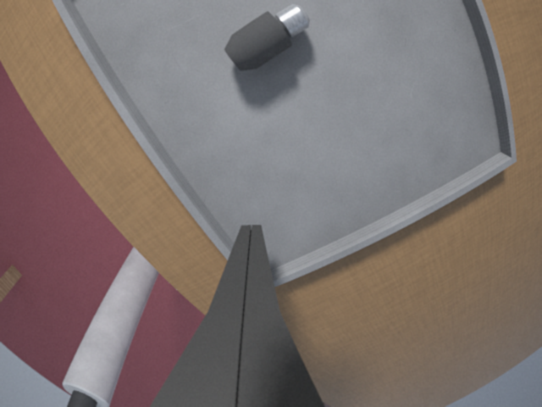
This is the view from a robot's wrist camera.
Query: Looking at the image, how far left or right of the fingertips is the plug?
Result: From here, 8 mm right.
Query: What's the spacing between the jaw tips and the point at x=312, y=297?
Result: About 100 mm from the point at x=312, y=297.
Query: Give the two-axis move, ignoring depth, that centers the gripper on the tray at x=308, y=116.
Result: Shift 31 mm right and 54 mm up.
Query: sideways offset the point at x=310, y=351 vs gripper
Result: Should be 50 mm right.
